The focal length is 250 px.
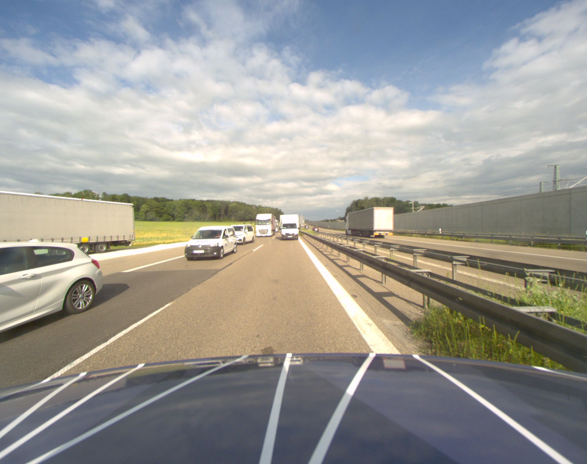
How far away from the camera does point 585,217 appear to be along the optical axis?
21.2 meters

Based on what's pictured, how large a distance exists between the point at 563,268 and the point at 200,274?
13965mm

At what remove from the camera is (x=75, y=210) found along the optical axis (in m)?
16.8

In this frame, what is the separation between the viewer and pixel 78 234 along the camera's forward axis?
55.8 feet

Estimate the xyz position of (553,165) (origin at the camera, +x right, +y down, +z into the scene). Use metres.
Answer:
(45.02, -11.41, 43.37)

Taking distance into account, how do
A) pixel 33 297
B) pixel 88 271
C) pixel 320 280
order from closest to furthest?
1. pixel 33 297
2. pixel 88 271
3. pixel 320 280

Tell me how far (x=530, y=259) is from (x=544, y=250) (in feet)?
27.2

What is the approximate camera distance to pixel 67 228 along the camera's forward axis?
16.3 meters

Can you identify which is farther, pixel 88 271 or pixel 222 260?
pixel 222 260

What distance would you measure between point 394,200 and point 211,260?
23734mm

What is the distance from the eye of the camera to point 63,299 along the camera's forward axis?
14.2 ft

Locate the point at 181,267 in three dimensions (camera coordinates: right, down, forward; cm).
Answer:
(-501, 160, 1092)

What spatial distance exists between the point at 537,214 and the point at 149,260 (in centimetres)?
3495

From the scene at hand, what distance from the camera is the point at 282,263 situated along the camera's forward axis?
11.4m

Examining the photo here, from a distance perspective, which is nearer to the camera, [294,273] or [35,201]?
[294,273]

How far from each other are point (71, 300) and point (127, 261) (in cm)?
1060

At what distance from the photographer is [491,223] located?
31.0 metres

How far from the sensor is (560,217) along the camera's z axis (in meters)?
23.2

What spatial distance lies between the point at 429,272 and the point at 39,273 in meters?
10.2

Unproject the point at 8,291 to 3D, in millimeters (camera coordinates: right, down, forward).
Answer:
(-4113, 855, 3481)

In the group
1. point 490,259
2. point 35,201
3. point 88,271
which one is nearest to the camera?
point 88,271

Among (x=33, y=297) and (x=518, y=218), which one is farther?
(x=518, y=218)

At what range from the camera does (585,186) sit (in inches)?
834
